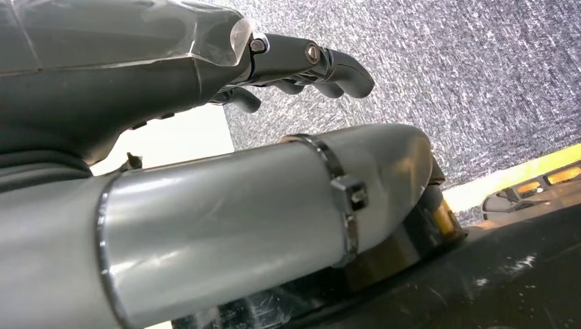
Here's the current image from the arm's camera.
[request] Find the distance between the surface at [529, 297] and the camera. [centimetres] Round it. Tell me briefly.
[reply] Roughly 7 cm from the viewpoint.
[request] Can you tell how far the surface at [551, 46] is from the camera, in centimetres? Round it. Tell me briefly.
[reply] Approximately 56 cm.
[request] Let me know the depth of the surface at [452, 135]. [centimetres] Round it. Tell me briefly.
[reply] About 69 cm from the camera.
